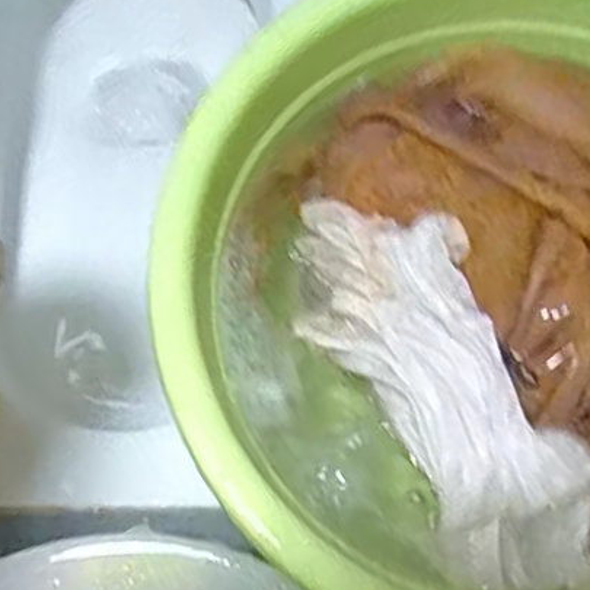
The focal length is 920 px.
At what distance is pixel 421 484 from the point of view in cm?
50.2

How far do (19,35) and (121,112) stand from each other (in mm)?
119

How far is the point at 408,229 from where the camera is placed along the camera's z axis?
529 mm

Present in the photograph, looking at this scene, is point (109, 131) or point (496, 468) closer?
point (496, 468)

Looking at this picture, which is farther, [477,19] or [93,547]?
[477,19]

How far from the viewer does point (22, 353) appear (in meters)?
0.726

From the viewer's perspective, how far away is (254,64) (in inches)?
20.04

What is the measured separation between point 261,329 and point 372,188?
10.4 cm

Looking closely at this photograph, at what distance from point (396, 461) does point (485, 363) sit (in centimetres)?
7.9

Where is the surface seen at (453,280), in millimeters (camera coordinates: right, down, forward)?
(88, -8, 518)

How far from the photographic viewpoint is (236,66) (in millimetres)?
502

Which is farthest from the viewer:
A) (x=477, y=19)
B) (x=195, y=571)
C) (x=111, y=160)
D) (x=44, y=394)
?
(x=111, y=160)

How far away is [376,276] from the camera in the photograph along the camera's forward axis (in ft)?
1.689

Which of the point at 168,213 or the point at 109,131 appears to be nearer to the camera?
the point at 168,213

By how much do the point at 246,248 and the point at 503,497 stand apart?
198mm

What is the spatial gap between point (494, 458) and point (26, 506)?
0.308 metres

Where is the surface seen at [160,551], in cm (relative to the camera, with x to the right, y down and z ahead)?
(-7.2, 13.8, 48.5)

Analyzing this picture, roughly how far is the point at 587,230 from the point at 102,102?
490 mm

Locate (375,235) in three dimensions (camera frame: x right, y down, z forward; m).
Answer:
(0.046, -0.034, 0.533)

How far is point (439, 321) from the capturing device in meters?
0.519

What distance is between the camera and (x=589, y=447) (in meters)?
0.503

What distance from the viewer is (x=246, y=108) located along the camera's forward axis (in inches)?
20.62

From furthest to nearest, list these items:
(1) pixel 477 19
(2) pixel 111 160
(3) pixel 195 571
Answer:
(2) pixel 111 160 > (1) pixel 477 19 > (3) pixel 195 571
